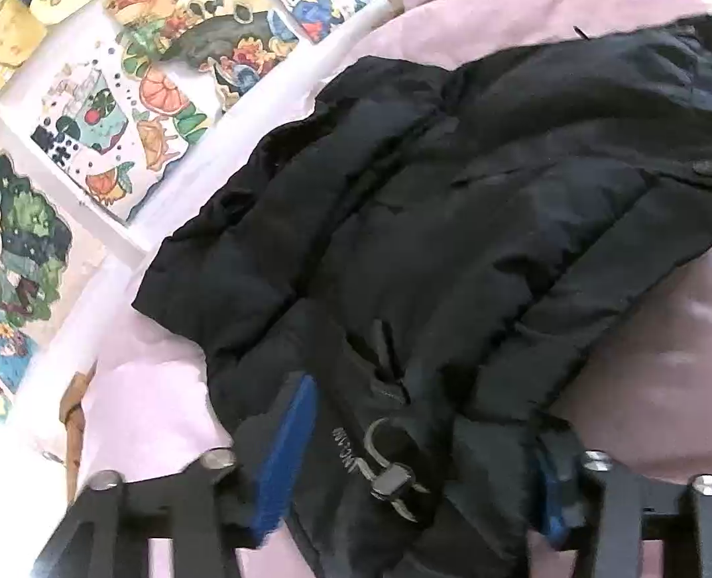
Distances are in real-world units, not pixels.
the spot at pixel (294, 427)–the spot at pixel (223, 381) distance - 0.25 metres.
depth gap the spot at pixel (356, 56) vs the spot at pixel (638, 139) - 0.51 metres.
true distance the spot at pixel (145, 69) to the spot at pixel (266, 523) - 0.78 metres.
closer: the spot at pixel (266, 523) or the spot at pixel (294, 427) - The spot at pixel (266, 523).
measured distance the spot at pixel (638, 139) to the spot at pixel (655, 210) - 0.06 metres.
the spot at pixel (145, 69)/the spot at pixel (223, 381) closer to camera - The spot at pixel (223, 381).
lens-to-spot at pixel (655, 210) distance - 0.14 metres.
